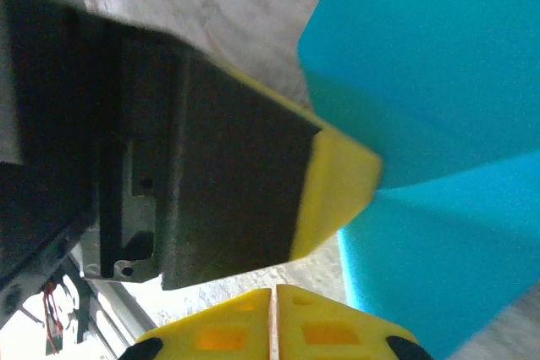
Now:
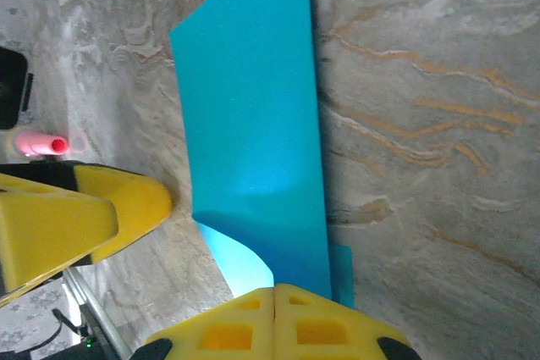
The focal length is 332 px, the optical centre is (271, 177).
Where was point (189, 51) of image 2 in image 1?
out of view
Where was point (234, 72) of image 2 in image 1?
out of view
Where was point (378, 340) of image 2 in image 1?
on the gripper
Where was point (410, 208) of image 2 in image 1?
out of view
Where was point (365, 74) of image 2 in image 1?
out of view
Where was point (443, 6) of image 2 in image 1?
out of view
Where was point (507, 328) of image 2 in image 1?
out of view
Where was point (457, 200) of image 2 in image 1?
out of view
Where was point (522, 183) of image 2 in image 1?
out of view
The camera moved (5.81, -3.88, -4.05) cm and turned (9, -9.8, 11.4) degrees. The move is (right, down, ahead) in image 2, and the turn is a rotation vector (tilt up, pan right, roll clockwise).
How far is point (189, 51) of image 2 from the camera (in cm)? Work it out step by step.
Same point in image 1: out of view, so can't triangulate
Estimated depth: about 15.2 cm
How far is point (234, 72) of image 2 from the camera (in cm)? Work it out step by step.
Same point in image 1: out of view, so can't triangulate
Estimated depth: about 12.8 cm
